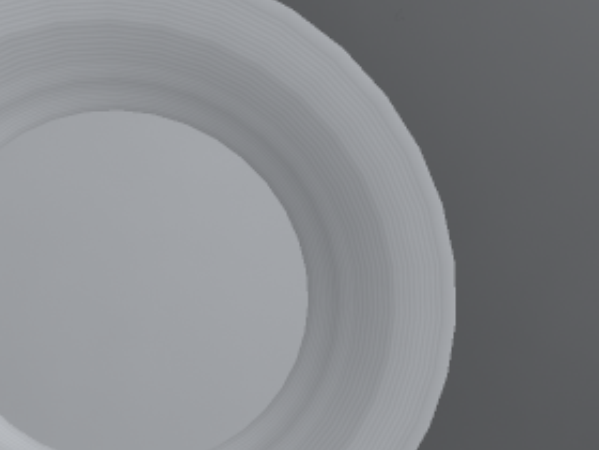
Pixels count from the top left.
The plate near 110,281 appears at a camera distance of 27.7 cm.
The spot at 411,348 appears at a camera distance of 26.8 cm.
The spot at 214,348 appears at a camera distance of 28.0 cm.
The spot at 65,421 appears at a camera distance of 28.5 cm.
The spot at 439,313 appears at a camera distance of 26.4 cm.
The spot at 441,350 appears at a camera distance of 26.6 cm.
